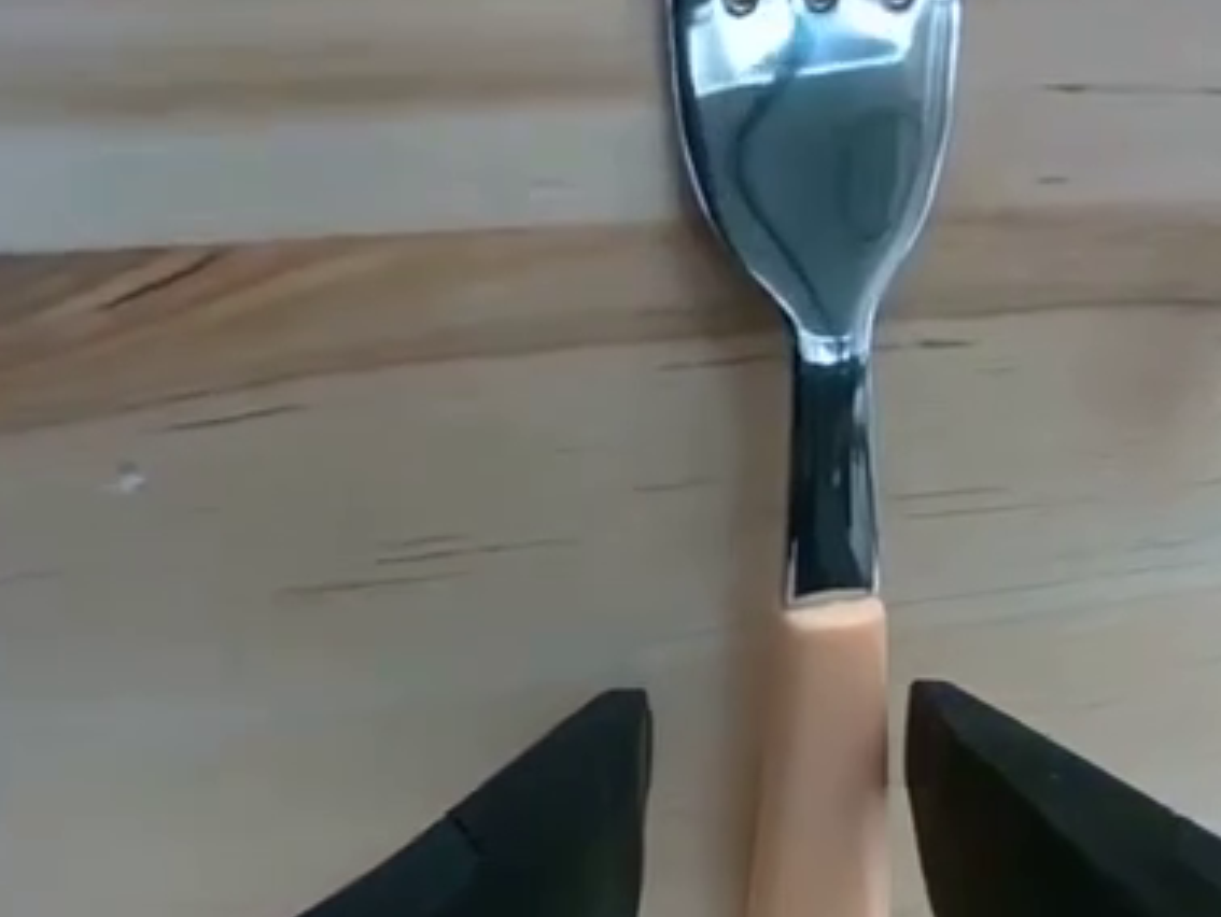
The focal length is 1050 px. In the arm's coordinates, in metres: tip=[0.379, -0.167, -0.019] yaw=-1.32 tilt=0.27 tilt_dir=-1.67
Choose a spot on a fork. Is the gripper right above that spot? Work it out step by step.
Fork: pixel (809, 56)
Where the gripper would land: (788, 734)
Gap right in the picture: about -0.002 m
Gap up in the picture: about 0.065 m
Picture right, in the arm's axes = (cos(yaw), sin(yaw)) = (cos(-1.32), sin(-1.32)) = (0.248, -0.969)
Picture up, in the arm's axes = (-sin(yaw), cos(yaw)) = (0.969, 0.248)
Move = gap right * picture right + gap up * picture up = -0.002 * (0.248, -0.969) + 0.065 * (0.969, 0.248) = (0.062, 0.018) m
New position = tip + move = (0.379, -0.167) + (0.062, 0.018) = (0.441, -0.149) m
Distance to move = sqrt(0.062^2 + 0.018^2) = 0.065 m
Lined up (within 0.02 m)? 0.065 >= 0.02, so no
